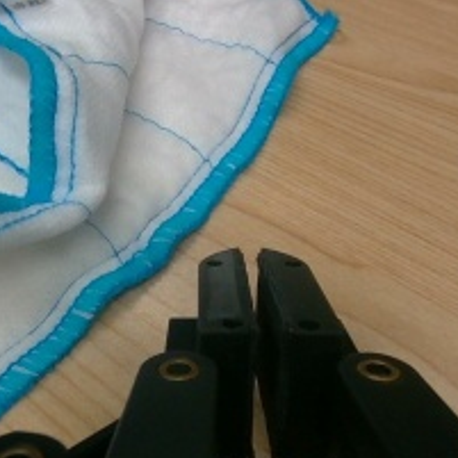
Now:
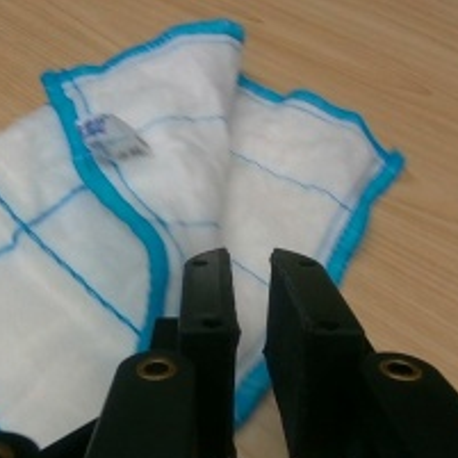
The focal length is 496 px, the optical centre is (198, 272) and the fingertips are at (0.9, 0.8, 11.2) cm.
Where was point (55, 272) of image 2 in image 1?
out of view
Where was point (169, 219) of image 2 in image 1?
[65, 52]
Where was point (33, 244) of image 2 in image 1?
out of view
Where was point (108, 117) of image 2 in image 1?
out of view
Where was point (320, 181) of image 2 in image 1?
[244, 38]
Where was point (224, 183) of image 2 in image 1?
[140, 43]
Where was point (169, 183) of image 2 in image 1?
[69, 25]
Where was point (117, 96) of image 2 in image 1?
out of view
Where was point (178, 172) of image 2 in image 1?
[79, 16]
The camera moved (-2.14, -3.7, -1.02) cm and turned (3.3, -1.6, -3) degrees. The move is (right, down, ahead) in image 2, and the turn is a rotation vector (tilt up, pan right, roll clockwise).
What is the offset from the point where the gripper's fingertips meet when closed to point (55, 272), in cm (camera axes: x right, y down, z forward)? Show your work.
Match in image 1: out of view, so can't triangulate
Estimated depth ≈ 16.0 cm
Right of the camera = (x - centre x) · depth / focal length = (55 - 198) · 16.0 / 496 = -4.6 cm
Down from the camera = (y - centre y) · depth / focal length = (272 - 272) · 16.0 / 496 = 0.0 cm
From the fingertips = (right, down, depth) - fingertips = (-4.6, 0.0, 16.0) - (0.9, 0.8, 11.2) = (-5.5, -0.8, 4.8) cm
Between the fingers? no
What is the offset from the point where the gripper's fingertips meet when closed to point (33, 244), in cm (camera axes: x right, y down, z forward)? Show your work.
Match in image 1: out of view, so can't triangulate
Estimated depth ≈ 16.2 cm
Right of the camera = (x - centre x) · depth / focal length = (33 - 198) · 16.2 / 496 = -5.4 cm
Down from the camera = (y - centre y) · depth / focal length = (244 - 272) · 16.2 / 496 = -0.9 cm
From the fingertips = (right, down, depth) - fingertips = (-5.4, -0.9, 16.2) - (0.9, 0.8, 11.2) = (-6.3, -1.7, 5.0) cm
Between the fingers? no
